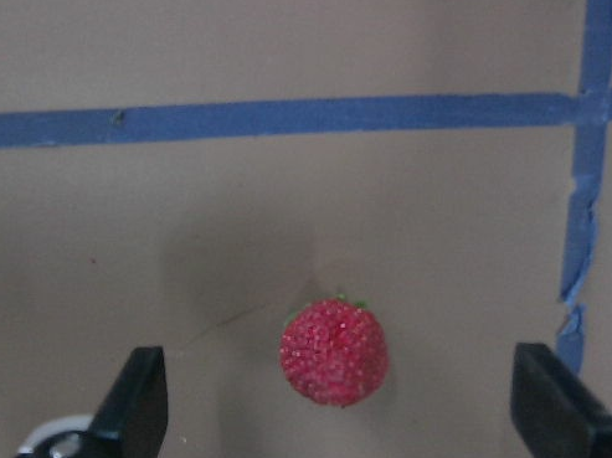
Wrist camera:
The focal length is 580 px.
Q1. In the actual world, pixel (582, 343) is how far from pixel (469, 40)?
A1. 10.5 centimeters

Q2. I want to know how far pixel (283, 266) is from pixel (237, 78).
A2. 5.7 centimeters

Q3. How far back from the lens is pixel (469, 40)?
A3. 16.6 centimeters

